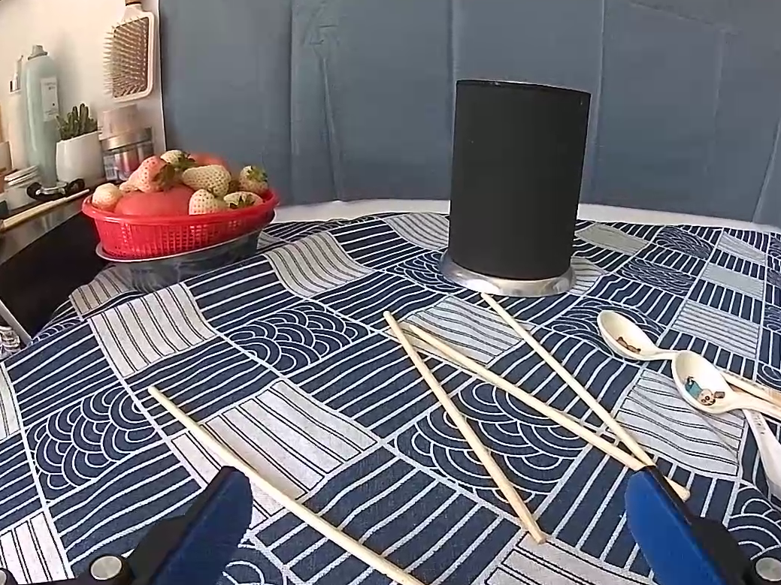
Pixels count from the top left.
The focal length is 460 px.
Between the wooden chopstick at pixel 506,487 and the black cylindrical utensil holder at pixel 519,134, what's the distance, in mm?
Approx. 239 millimetres.
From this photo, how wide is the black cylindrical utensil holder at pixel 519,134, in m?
Approx. 0.099 metres.
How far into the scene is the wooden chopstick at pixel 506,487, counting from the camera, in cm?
Approx. 18.2 centimetres.
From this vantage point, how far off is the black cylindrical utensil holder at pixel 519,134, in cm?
Approx. 30.0 centimetres.
